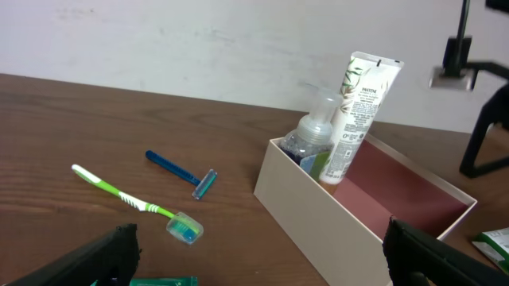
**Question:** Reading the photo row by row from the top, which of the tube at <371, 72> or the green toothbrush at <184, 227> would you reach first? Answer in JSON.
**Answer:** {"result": "the tube"}

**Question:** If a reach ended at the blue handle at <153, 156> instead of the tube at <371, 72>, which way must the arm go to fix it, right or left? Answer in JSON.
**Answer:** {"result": "right"}

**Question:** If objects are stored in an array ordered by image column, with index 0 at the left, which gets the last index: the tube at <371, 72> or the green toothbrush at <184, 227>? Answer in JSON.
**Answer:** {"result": "the tube"}

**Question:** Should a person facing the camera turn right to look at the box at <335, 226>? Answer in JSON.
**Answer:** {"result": "no"}

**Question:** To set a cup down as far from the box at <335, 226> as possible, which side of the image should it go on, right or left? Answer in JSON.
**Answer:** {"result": "left"}

